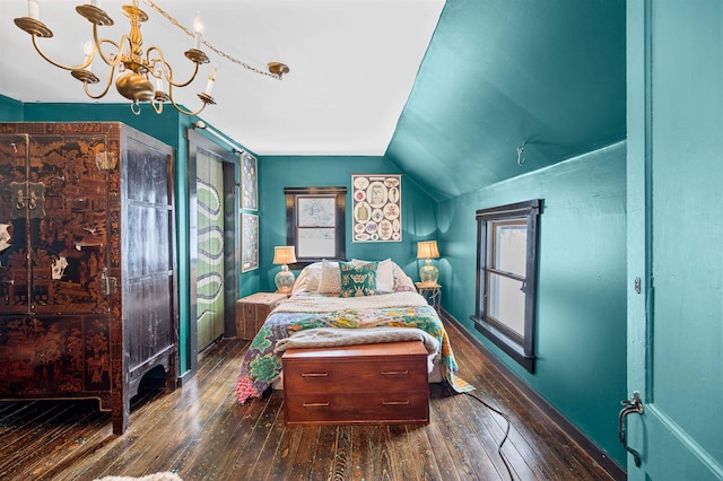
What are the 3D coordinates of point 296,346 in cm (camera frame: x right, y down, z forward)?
(-49, 80, 251)

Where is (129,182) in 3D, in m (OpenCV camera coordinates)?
(-1.63, -0.41, 2.34)

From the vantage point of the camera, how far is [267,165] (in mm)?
5062

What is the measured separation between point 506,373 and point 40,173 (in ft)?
12.8

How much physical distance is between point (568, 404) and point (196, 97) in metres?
3.73

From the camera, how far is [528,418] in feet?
7.74

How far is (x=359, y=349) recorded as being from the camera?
244 cm

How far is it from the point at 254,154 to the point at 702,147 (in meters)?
4.97

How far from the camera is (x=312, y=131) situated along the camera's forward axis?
12.6 feet

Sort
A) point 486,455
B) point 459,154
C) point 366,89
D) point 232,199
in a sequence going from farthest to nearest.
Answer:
1. point 232,199
2. point 459,154
3. point 366,89
4. point 486,455

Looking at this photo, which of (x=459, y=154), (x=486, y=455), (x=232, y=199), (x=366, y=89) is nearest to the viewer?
(x=486, y=455)

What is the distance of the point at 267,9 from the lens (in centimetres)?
170

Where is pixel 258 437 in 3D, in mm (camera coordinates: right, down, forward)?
(-687, 1309, 2209)

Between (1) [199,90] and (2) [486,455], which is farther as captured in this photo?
(1) [199,90]

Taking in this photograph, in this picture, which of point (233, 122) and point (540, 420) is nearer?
point (540, 420)

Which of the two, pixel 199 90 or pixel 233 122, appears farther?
pixel 233 122

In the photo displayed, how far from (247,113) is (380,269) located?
2.42 metres

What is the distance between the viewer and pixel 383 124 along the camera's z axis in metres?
3.59

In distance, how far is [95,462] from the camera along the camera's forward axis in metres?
1.96

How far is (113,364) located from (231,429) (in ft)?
2.96

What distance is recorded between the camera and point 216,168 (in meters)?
4.07

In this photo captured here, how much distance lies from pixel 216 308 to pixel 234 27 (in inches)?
125

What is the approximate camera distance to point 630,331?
0.85 meters
